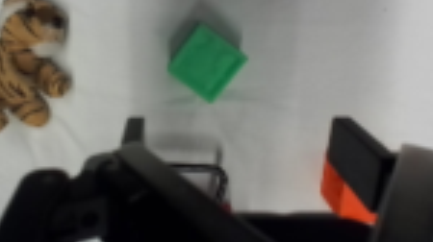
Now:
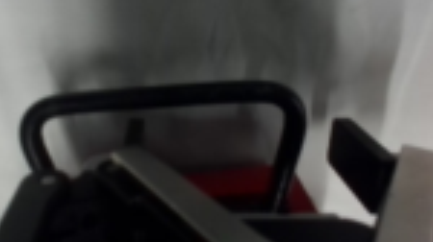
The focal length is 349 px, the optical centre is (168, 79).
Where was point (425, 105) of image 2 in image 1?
[284, 179]
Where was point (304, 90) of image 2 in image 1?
[232, 167]
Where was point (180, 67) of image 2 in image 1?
[182, 153]
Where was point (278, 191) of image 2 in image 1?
[213, 204]
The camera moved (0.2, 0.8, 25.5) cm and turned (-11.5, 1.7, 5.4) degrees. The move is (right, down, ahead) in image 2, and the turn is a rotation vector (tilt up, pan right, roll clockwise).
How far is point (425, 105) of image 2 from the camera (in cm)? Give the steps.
Match in image 1: (284, 179)
Lens distortion: small
Without the rotation = (284, 179) rotated by (11.5, -1.7, -5.4) degrees = (274, 96)
Shift in x = 274 - 425 = -151 px
Pixels from centre = 274 - 168 = 106 px
Depth = (focal length * move right - pixels from centre * move ahead) / shift = (349 * 0.2 - 106 * 25.5) / (-151) = (69.8 - 2703) / (-151) = -2633.2 / (-151) = 17.4 cm
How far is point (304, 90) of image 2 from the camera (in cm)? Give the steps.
Match in image 1: (232, 167)
Lens distortion: small
Without the rotation = (232, 167) rotated by (11.5, -1.7, -5.4) degrees = (224, 89)
Shift in x = 224 - 304 = -80 px
Pixels from centre = 224 - 168 = 56 px
Depth = (focal length * move right - pixels from centre * move ahead) / shift = (349 * 0.2 - 56 * 25.5) / (-80) = (69.8 - 1428) / (-80) = -1358.2 / (-80) = 17.0 cm
